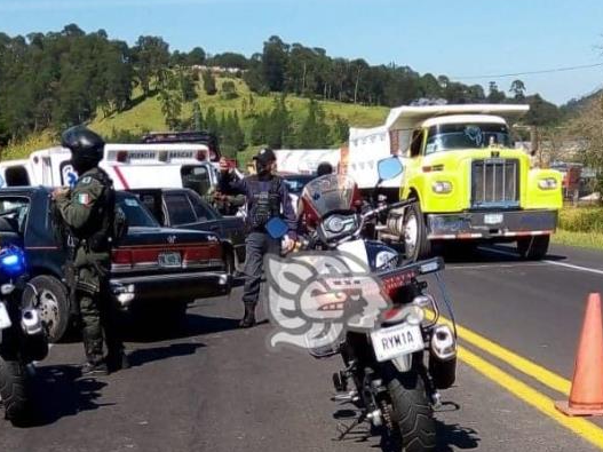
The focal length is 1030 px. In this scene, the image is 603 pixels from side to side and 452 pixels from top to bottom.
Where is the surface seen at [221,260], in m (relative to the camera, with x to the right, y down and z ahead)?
(-0.84, 0.36, 10.77)

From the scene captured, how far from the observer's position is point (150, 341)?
34.7ft

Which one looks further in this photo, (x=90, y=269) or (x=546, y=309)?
(x=546, y=309)

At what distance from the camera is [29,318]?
23.2 ft

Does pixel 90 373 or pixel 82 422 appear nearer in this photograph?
pixel 82 422

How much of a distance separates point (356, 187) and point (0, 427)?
288cm

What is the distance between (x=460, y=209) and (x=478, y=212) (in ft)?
1.06

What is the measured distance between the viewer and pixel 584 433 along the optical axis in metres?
6.27

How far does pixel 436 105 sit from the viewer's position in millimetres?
21015

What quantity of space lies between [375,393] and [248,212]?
19.0ft

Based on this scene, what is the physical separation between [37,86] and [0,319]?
55310mm

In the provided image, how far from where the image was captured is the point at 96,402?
758 cm

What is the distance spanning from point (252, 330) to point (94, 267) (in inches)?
117

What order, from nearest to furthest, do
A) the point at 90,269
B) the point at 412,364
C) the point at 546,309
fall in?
the point at 412,364 → the point at 90,269 → the point at 546,309

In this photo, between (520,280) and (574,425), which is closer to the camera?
(574,425)

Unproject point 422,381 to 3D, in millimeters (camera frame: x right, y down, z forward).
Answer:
(655, 841, 5588)

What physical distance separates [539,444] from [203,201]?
9897 millimetres

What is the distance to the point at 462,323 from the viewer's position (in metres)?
11.0

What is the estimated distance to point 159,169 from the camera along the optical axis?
2051 cm

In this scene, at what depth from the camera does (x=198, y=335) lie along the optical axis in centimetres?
1086

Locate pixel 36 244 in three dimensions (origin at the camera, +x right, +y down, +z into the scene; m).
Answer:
(-2.58, 0.18, 9.93)

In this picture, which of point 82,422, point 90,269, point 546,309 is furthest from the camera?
point 546,309

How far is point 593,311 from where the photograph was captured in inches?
274
